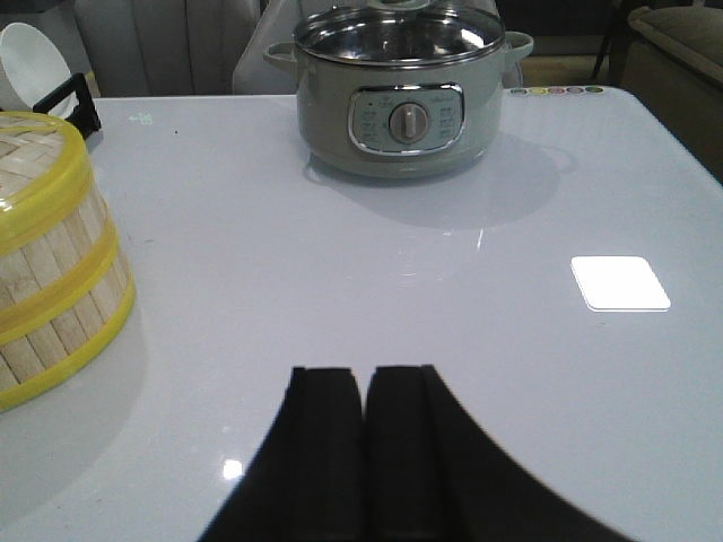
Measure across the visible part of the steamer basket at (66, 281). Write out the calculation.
Actual size ≈ 19.9 cm
Opposite edges: (67, 123), (67, 377)
Size in the image = 377 − 123 = 254 px
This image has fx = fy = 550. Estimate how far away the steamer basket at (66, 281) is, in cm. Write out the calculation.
Depth = focal length × actual size / size in the image = 550 × 19.9 / 254 = 43.1 cm
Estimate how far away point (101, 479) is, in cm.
35.3
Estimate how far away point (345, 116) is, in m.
0.580
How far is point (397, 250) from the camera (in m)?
0.533
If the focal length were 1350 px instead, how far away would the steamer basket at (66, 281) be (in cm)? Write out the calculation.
Depth = focal length × actual size / size in the image = 1350 × 19.9 / 254 = 105.8 cm
